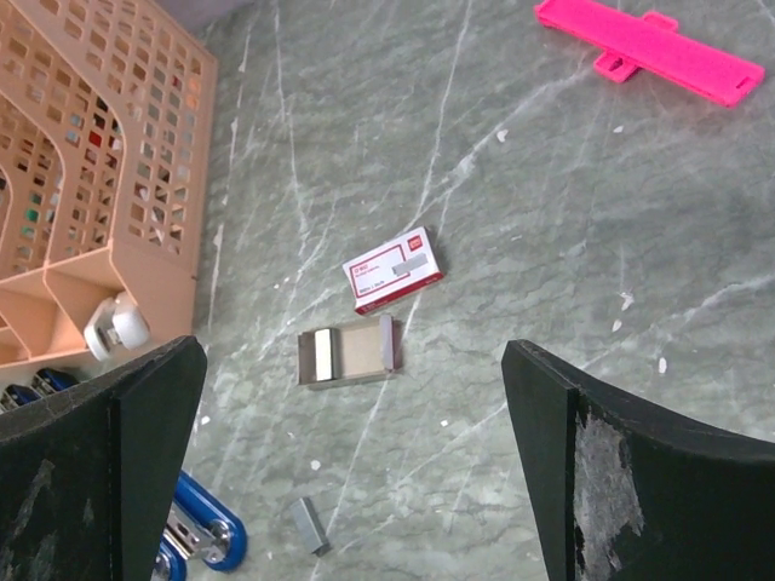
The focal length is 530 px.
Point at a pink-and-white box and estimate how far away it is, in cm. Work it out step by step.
Position in the image: (394, 271)
Endpoints: (352, 288), (433, 251)
Size in the image = √((433 - 352)² + (288 - 251)²) = 89 px
Physical size ≈ 6.4 cm
Depth = focal length · physical size / size in the image = 530 · 6.4 / 89 = 38.1 cm
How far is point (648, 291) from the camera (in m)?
0.300
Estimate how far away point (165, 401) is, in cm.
12.5
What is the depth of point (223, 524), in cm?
37.4
